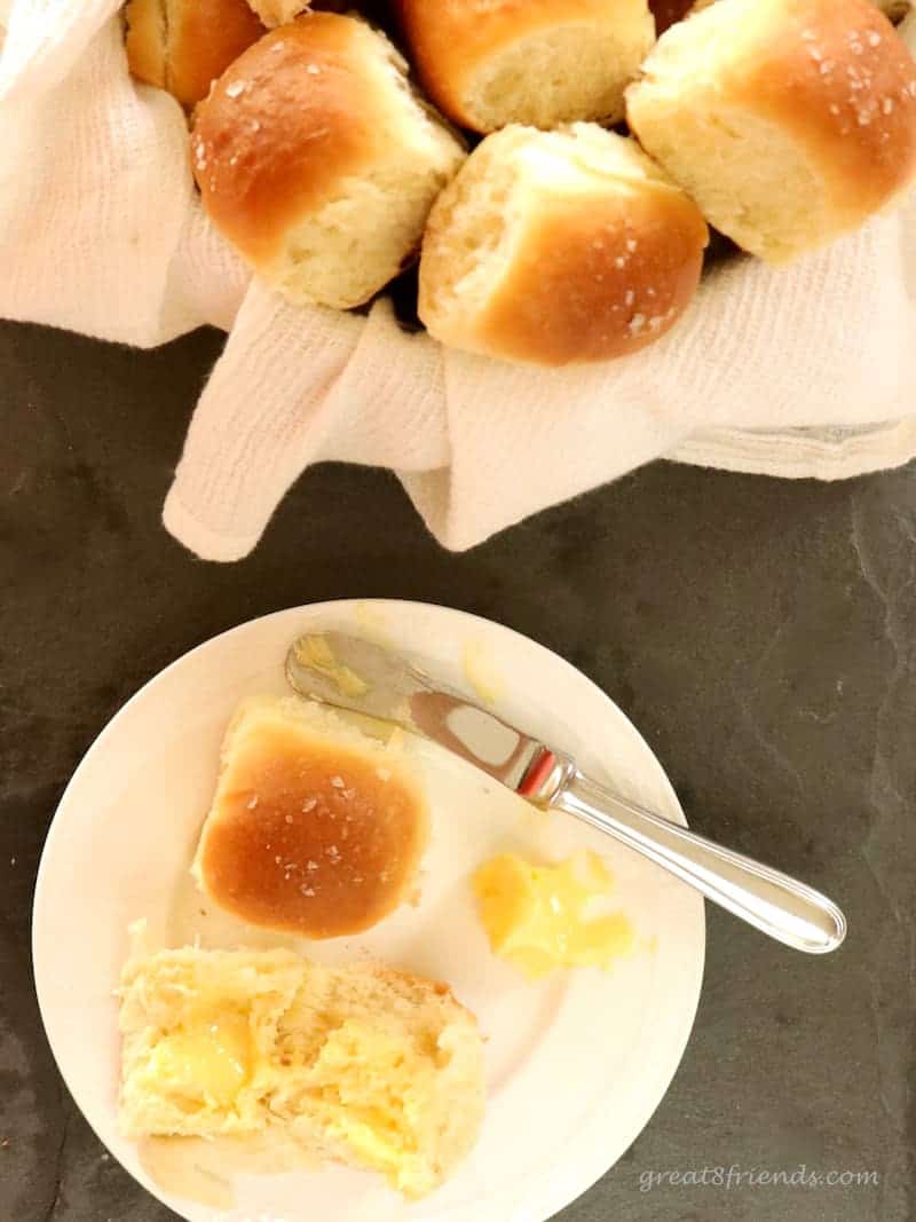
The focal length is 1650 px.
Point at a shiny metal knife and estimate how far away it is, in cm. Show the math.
Location: (554, 783)
Opposite edges: (295, 641), (843, 935)
Apparent size = sqrt((843 - 295)^2 + (935 - 641)^2) = 622 px
Real size ≈ 17.8 cm
Depth = focal length * real size / apparent size = 1650 * 17.8 / 622 = 47.2 cm
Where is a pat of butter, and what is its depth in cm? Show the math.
Location: (550, 914)
Opposite edges: (474, 888), (633, 943)
Apparent size = sqrt((633 - 474)^2 + (943 - 888)^2) = 168 px
Real size ≈ 4.9 cm
Depth = focal length * real size / apparent size = 1650 * 4.9 / 168 = 48.1 cm
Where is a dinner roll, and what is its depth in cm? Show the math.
Location: (322, 159)
Opposite edges: (299, 17), (346, 308)
Apparent size = sqrt((346 - 299)^2 + (308 - 17)^2) = 295 px
Real size ≈ 6.6 cm
Depth = focal length * real size / apparent size = 1650 * 6.6 / 295 = 36.9 cm
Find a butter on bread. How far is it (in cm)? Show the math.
Location: (300, 1059)
Opposite edges: (120, 1021), (481, 1098)
Apparent size = sqrt((481 - 120)^2 + (1098 - 1021)^2) = 369 px
Real size ≈ 10.7 cm
Depth = focal length * real size / apparent size = 1650 * 10.7 / 369 = 47.8 cm
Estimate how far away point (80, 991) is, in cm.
47.7
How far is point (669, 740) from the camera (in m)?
0.501
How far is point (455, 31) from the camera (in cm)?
36.4
